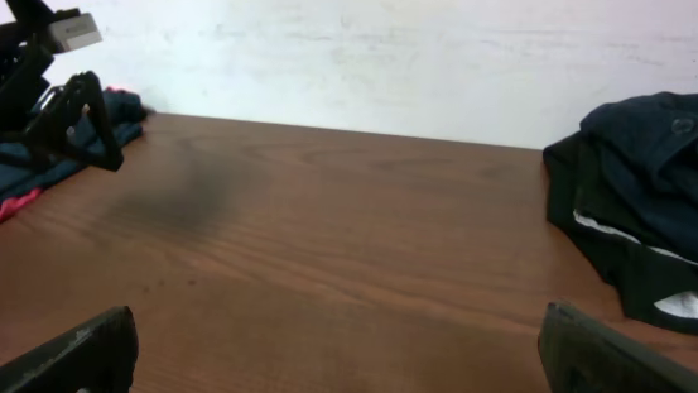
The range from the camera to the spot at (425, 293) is 0.344 m.
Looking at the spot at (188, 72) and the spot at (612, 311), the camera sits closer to the spot at (612, 311).
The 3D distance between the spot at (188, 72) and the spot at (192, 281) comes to 0.450 m.
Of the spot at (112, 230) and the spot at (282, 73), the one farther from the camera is the spot at (282, 73).
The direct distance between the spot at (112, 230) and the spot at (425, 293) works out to 0.326 m.
